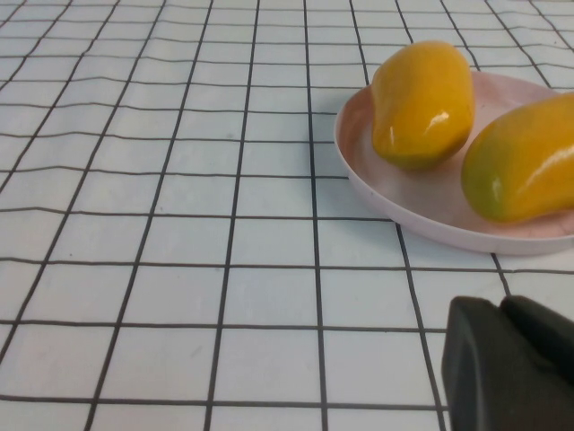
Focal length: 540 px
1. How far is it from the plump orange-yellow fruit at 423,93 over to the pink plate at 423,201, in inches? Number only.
2.4
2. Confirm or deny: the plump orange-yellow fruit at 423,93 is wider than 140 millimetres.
no
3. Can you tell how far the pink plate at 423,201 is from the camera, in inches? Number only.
12.5
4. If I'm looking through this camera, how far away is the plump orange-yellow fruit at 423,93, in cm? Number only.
30.7
